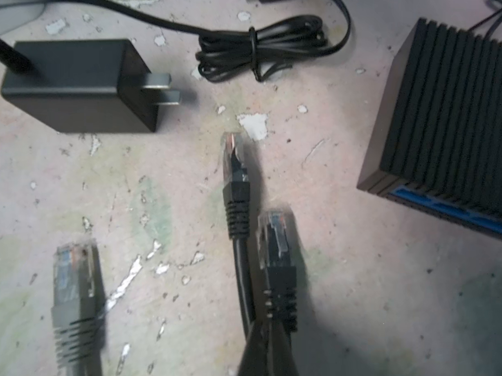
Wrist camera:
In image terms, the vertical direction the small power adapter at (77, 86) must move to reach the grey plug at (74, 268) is down.
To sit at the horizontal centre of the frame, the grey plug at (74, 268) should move right.
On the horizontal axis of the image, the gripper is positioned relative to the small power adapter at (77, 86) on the right.
